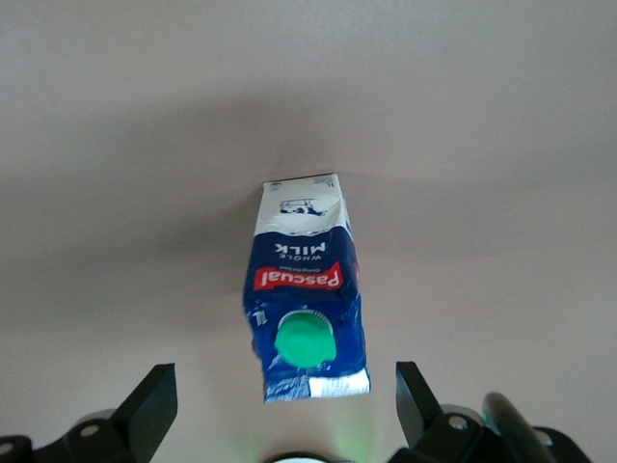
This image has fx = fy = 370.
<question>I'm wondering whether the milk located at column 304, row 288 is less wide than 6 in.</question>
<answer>Yes</answer>
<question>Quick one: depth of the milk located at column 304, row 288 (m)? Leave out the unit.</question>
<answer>0.230</answer>
